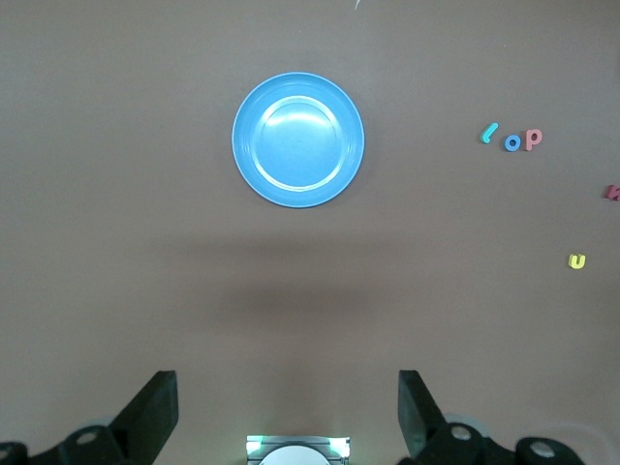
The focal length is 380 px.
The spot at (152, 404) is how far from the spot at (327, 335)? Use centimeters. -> 55.1 centimeters
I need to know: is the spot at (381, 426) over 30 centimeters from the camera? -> yes
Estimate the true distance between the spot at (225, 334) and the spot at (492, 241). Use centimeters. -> 48.5 centimeters
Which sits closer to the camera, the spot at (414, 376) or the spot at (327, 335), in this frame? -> the spot at (414, 376)
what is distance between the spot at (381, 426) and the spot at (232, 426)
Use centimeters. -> 27.8 centimeters
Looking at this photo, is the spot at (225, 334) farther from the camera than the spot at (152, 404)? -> yes
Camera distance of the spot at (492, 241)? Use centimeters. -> 63.4 centimeters
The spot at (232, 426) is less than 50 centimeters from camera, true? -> no
